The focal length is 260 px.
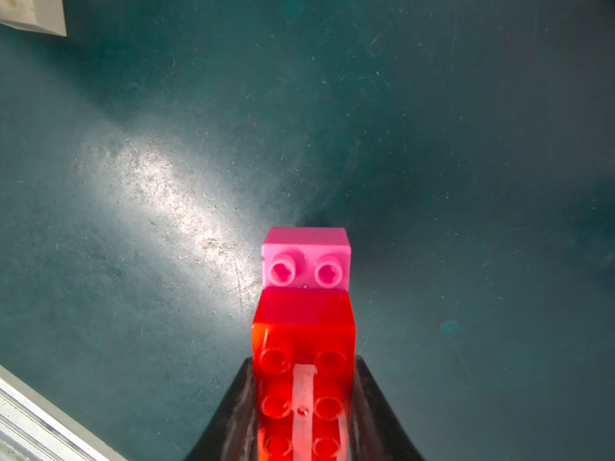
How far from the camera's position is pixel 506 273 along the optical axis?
0.200 meters

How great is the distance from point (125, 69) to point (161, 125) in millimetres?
37

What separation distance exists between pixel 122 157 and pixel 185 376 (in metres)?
0.182

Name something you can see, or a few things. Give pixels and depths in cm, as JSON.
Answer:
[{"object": "red brick", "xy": [302, 339], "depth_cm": 7.6}]

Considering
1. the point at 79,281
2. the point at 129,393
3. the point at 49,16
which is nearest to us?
the point at 49,16

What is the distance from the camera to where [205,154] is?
0.575 ft

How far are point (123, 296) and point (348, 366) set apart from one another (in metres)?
0.211

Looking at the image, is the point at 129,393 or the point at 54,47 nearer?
the point at 54,47

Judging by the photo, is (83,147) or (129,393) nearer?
(83,147)

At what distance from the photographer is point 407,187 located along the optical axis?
0.596 feet

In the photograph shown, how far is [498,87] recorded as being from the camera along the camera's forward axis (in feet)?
0.538

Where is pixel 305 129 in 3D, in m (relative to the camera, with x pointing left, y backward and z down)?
(0.002, -0.171, -0.063)

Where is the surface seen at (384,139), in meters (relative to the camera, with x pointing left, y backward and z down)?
(-0.050, -0.173, -0.056)

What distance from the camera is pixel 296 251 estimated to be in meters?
0.090

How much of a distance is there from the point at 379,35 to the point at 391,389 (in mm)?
254

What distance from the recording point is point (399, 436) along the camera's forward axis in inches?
2.28

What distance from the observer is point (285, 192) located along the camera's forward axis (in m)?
0.183

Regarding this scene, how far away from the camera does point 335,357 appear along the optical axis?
0.077 meters
